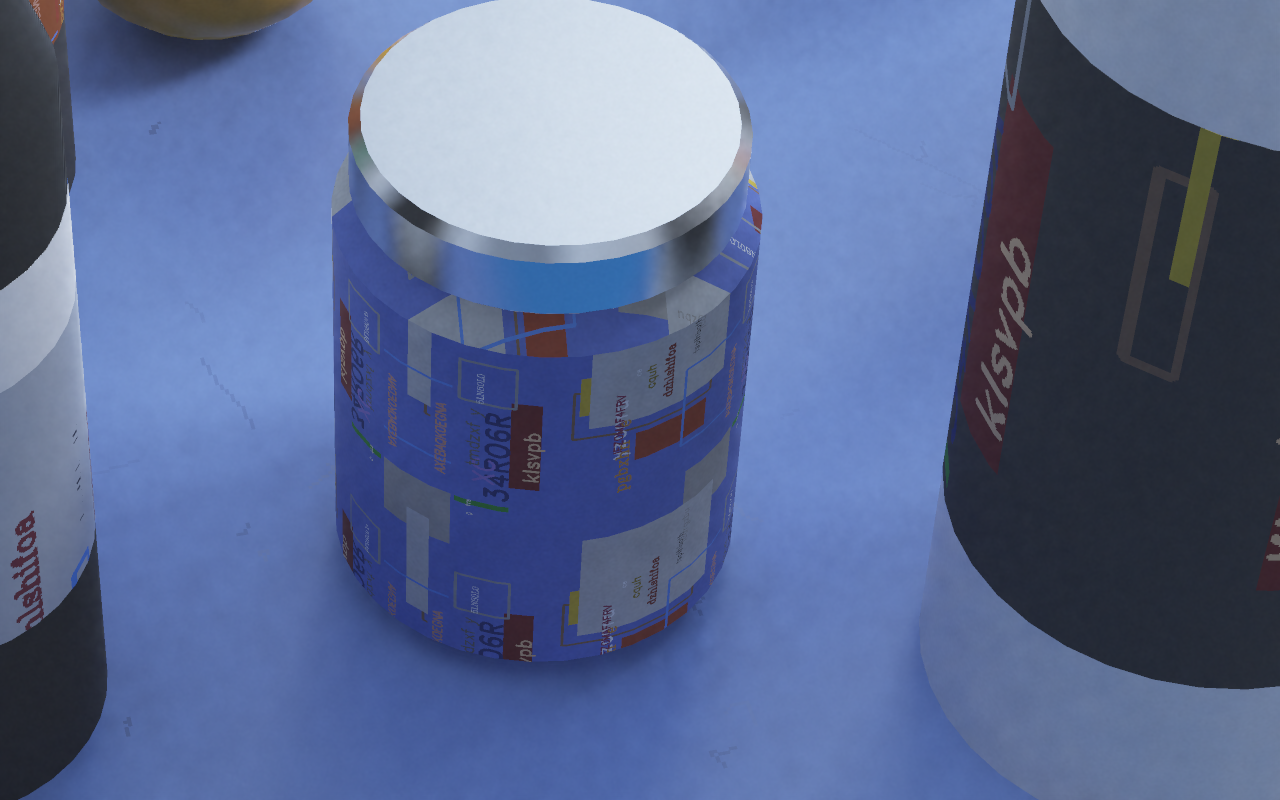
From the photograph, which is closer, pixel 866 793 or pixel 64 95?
pixel 866 793

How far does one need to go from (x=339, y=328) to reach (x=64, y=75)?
4.88 inches

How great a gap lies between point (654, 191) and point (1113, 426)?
83mm

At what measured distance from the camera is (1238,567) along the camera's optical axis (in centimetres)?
57.6

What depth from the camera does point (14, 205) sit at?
0.533m

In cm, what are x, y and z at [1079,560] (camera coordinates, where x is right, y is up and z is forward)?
(7.1, -2.6, 58.7)

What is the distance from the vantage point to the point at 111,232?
0.720 meters

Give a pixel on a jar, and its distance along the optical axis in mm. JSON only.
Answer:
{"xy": [541, 326], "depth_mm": 585}

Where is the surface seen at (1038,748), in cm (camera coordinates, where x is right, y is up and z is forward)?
(6.8, -6.0, 62.2)

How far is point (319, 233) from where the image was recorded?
72.3 cm

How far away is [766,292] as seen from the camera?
71.7 cm

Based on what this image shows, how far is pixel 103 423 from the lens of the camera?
68.2 cm

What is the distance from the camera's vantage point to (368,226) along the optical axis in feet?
1.944

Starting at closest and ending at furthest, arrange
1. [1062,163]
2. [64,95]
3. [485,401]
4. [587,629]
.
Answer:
[1062,163]
[485,401]
[587,629]
[64,95]

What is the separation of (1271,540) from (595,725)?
13.0cm

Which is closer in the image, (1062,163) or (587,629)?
(1062,163)

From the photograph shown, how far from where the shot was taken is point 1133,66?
1.707ft

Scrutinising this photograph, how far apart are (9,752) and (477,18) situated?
146mm
